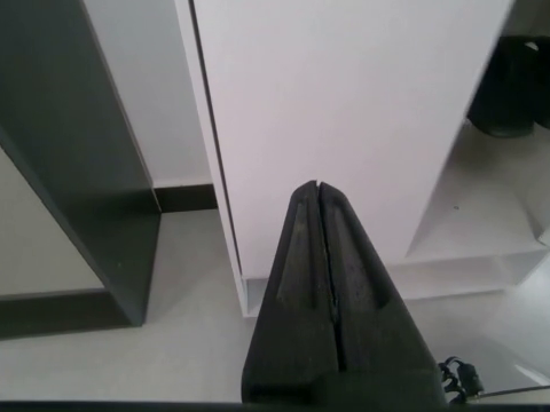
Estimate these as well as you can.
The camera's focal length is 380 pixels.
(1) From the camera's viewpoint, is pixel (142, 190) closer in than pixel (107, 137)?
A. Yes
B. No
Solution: B.
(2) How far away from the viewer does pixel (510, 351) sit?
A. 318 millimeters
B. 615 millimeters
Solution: B.
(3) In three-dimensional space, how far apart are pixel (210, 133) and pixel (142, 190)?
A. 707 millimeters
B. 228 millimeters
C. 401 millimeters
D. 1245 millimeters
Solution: C.
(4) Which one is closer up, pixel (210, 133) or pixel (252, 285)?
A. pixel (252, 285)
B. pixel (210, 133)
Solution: B.
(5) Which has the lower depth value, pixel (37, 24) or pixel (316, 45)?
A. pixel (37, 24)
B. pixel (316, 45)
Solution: B.
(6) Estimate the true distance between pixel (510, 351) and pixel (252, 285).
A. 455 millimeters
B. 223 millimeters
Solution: A.
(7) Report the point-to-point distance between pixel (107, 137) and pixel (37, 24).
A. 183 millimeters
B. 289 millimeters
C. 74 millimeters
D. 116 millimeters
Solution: A.
